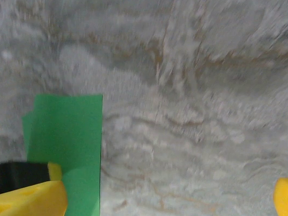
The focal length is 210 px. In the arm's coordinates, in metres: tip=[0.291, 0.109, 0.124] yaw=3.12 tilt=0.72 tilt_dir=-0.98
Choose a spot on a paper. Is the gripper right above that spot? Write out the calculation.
Paper: at (64, 137)
Going straight down, the gripper lands at: (224, 162)
Error right in the picture ≈ -0.208 m
Error up in the picture ≈ 0.026 m
Picture right, in the arm's axes = (cos(yaw), sin(yaw)) = (cos(3.12), sin(3.12)) = (-1.000, 0.022)
Picture up, in the arm's axes = (-sin(yaw), cos(yaw)) = (-0.022, -1.000)
Move = error right × picture right + error up × picture up = -0.208 × (-1.000, 0.022) + 0.026 × (-0.022, -1.000) = (0.207, -0.031) m
New position = tip + move = (0.291, 0.109) + (0.207, -0.031) = (0.498, 0.078) m
Distance to move = √(0.207² + (-0.031)²) = 0.209 m
Lined up (within 0.02 m)? 0.209 ≥ 0.02, so no
